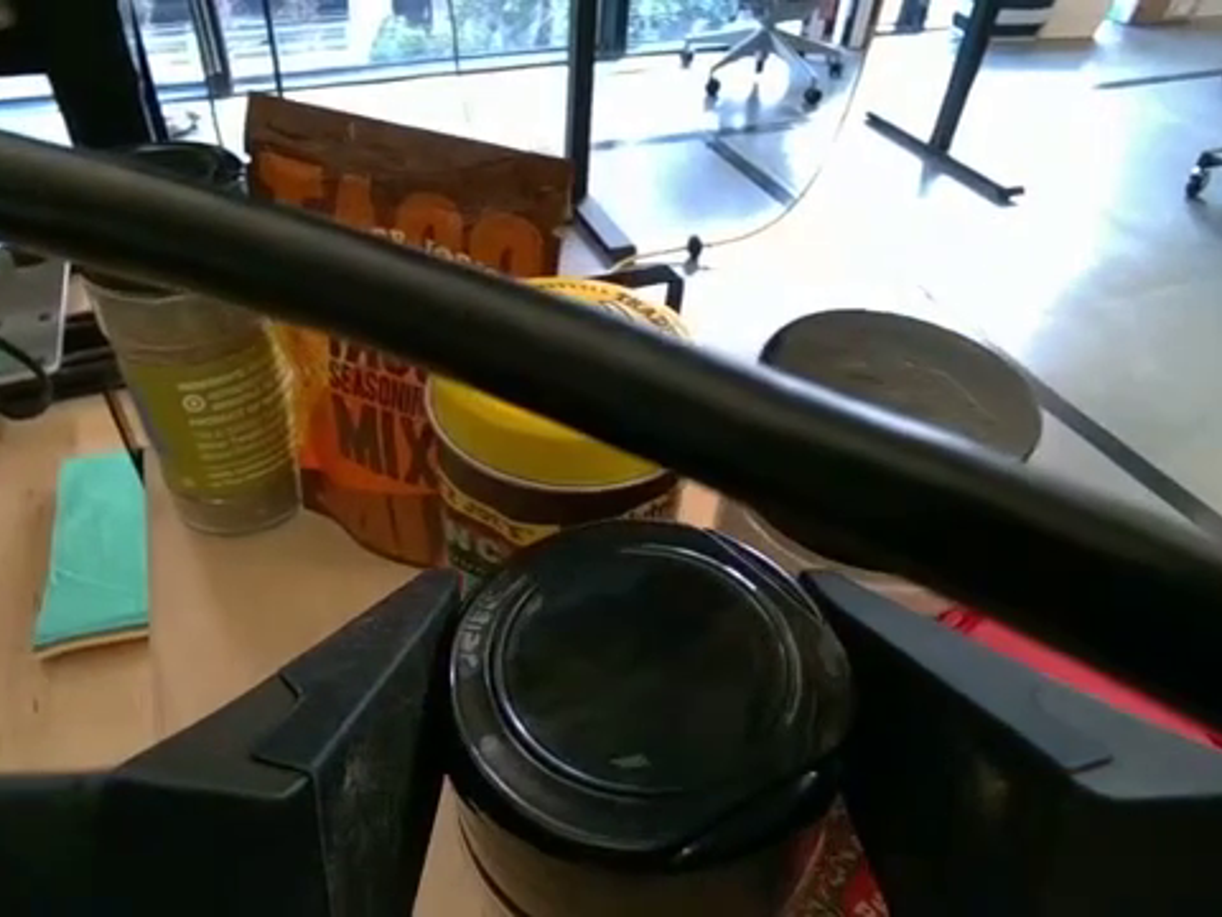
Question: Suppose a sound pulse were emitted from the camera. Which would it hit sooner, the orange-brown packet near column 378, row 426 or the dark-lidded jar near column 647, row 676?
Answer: the dark-lidded jar

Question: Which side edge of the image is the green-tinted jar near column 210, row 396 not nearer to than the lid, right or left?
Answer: right

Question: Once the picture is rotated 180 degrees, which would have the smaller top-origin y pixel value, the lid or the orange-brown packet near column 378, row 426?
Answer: the lid

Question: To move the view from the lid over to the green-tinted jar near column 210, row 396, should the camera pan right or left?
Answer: left

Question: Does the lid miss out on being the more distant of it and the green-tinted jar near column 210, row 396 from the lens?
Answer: yes

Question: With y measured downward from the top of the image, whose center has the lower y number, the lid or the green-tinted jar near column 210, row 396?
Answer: the green-tinted jar

